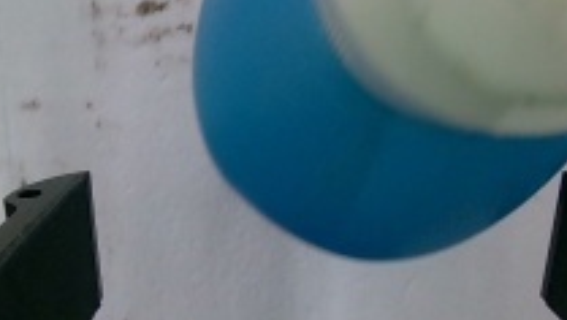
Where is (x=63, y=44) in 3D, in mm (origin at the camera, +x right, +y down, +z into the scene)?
(-85, -45, 230)

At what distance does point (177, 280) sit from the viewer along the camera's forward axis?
0.23 m

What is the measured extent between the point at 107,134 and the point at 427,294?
14.3cm

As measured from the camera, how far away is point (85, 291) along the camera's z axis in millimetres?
104

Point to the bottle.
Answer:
(332, 139)

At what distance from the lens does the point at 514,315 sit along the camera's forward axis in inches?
9.35

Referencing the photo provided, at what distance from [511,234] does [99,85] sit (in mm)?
174

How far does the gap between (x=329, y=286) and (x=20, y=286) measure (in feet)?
0.56

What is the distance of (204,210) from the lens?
9.19 inches

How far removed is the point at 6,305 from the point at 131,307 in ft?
0.55

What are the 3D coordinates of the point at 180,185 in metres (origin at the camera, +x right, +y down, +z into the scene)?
(-0.041, 0.010, 0.233)

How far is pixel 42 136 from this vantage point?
231mm

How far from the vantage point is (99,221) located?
233 millimetres

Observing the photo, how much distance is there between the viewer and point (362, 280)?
23.6 cm

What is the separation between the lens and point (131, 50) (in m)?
0.23
